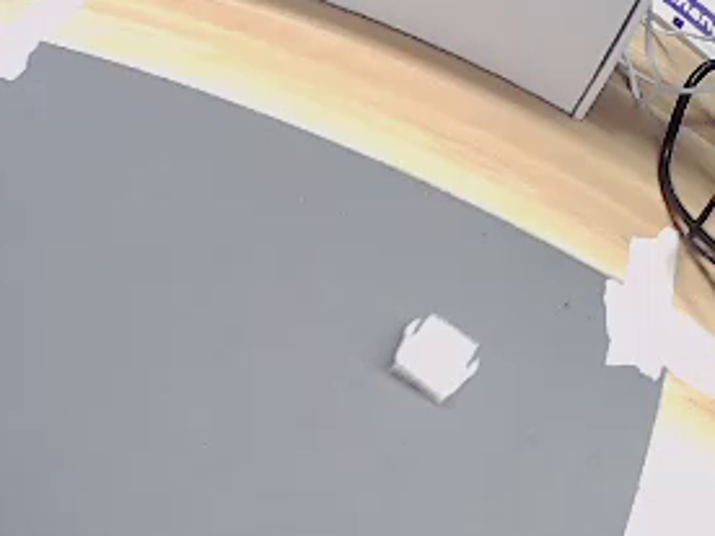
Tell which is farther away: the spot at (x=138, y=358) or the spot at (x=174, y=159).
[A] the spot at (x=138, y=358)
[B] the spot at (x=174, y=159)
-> B
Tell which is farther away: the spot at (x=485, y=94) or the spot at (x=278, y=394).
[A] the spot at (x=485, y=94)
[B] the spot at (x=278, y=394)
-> A
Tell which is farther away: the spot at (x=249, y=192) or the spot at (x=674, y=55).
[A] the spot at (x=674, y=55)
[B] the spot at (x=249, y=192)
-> A
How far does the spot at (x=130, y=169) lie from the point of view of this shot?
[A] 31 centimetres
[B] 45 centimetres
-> A
